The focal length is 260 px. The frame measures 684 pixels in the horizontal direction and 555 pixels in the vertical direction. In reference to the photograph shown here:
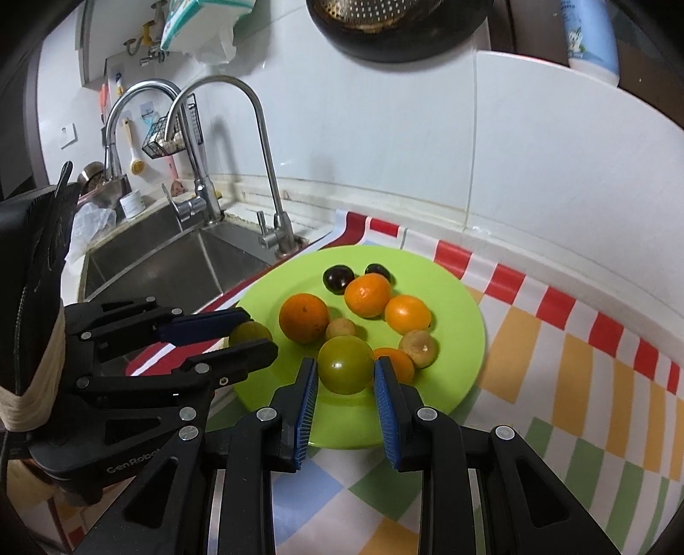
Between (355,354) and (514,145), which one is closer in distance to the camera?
(355,354)

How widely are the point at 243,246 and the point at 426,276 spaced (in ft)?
0.99

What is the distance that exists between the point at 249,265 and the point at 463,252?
0.954 ft

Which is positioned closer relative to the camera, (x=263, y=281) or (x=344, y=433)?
(x=344, y=433)

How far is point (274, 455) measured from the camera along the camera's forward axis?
6.4 cm

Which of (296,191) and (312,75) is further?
(296,191)

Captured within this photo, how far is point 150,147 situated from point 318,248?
66.0cm

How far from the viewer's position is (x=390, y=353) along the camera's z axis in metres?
0.17

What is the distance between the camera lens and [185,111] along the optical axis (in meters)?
0.35

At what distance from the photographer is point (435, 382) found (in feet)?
0.55

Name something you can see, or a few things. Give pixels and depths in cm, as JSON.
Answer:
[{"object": "steel sink", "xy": [170, 265], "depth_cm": 48.5}]

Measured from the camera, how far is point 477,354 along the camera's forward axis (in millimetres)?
174

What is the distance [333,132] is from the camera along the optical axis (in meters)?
0.31

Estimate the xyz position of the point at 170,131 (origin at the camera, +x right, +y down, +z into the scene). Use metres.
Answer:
(-0.166, -0.153, 0.171)

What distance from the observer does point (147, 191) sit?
748 millimetres

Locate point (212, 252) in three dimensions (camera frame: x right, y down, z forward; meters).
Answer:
(-0.260, -0.080, 0.463)

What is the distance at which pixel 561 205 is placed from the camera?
0.601 feet

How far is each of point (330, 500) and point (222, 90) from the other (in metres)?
0.66
